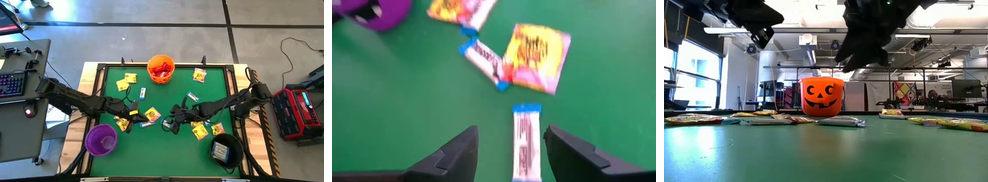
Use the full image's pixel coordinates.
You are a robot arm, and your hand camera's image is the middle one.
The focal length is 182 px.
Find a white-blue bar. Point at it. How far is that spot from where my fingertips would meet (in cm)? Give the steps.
Where the fingertips would meet: pixel (514, 132), depth ≈ 10.9 cm
White-blue bar: pixel (526, 147), depth ≈ 19.6 cm
Forward = object depth − fingertip depth = 19.6 − 10.9 = 8.7 cm
Right of the fingertips ≈ 2.2 cm
Down from the fingertips ≈ 3.2 cm
Distance = √(forward² + right² + down²) = √(8.7² + 2.2² + 3.2²) = 9.5 cm
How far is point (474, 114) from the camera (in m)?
0.235
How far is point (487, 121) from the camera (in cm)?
22.7
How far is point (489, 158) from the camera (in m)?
0.211
